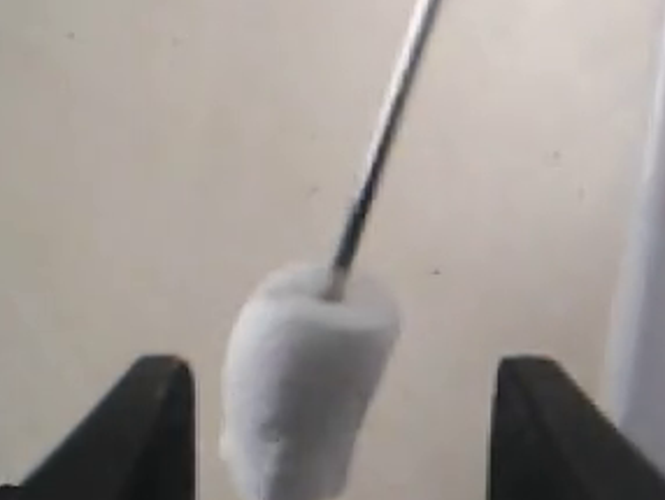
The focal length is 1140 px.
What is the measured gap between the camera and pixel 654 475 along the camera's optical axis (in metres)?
0.095

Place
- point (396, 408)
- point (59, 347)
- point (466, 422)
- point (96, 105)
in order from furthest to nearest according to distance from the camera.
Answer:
1. point (59, 347)
2. point (96, 105)
3. point (396, 408)
4. point (466, 422)

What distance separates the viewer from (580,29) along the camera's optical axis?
0.220 metres

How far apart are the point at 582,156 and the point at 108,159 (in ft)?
0.780

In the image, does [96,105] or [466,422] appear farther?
[96,105]

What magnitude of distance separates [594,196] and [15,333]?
0.345 metres

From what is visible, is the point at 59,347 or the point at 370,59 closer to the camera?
the point at 370,59

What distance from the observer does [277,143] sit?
319 mm

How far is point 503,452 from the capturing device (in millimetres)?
113

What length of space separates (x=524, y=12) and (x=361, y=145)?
6.5 cm

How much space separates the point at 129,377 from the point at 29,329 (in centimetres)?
39.5

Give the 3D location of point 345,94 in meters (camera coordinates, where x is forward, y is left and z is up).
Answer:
(0.289, -0.003, 0.040)

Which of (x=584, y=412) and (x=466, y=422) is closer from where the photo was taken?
(x=584, y=412)

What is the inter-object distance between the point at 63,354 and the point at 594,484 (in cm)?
38.5

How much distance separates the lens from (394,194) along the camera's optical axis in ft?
0.898

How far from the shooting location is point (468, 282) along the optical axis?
0.824 ft

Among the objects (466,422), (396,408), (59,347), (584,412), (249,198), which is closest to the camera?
(584,412)

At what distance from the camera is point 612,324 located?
206 millimetres

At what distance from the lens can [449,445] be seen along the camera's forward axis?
0.850ft

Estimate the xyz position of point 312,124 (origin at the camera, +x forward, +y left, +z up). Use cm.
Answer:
(30.2, 0.5, 3.3)

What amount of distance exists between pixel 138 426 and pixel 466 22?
0.553 feet

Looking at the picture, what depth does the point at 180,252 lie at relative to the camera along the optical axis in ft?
1.216

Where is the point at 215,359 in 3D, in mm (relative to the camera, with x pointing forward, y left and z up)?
(350, 35, -32)
